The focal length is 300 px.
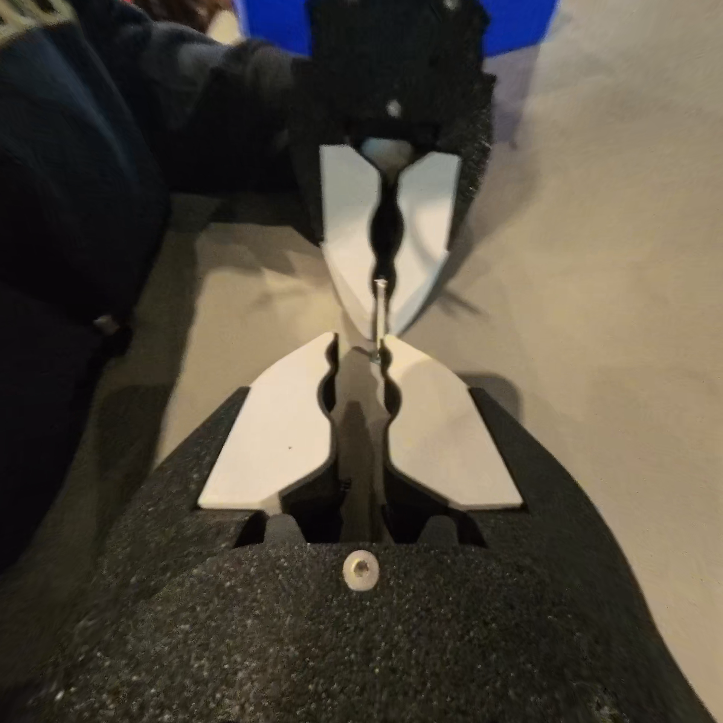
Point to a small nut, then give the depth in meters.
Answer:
[381,283], 0.159 meters

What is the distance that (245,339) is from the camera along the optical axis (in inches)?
7.25

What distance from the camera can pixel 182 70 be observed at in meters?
0.196

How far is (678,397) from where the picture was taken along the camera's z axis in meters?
0.145

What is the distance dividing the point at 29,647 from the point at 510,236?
1.045ft

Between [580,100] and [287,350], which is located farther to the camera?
[580,100]

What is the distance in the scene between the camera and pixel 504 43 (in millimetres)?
293

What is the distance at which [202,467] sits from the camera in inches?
2.73

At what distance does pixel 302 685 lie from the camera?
1.49 inches

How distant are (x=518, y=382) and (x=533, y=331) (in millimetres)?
33

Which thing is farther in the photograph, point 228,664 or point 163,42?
point 163,42

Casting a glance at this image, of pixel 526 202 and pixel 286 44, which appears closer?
pixel 526 202

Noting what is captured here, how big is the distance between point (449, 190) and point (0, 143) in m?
0.178

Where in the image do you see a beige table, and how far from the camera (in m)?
(586, 273), 0.181 m

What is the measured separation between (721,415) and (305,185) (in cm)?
22.0

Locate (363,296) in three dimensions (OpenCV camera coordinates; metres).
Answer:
(0.001, -0.033, 0.154)

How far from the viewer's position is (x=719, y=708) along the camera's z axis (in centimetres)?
10.0

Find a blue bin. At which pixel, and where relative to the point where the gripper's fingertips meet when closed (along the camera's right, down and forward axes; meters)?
(273, 23), offset (-0.070, -0.258, 0.098)

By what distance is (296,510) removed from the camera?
6.7 cm

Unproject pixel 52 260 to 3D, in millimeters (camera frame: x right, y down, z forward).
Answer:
(-135, -44, 132)
